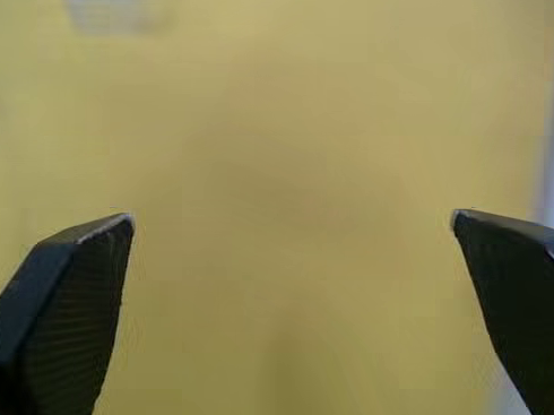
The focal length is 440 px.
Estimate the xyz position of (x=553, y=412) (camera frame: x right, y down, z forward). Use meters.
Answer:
(0.043, 0.032, 0.073)

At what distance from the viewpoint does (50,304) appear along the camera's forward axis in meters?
0.061

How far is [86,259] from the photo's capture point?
0.234 feet

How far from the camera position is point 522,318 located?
0.261ft

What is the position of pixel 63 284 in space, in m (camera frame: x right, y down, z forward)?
(-0.031, 0.011, 0.064)

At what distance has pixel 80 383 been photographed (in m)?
0.072

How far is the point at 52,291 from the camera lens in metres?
0.062

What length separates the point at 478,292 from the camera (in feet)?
0.312

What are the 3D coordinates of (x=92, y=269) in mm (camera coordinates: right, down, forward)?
(-31, 11, 75)

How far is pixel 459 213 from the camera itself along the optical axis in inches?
4.05

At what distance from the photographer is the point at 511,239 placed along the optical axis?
0.262 ft

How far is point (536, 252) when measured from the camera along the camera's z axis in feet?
0.240
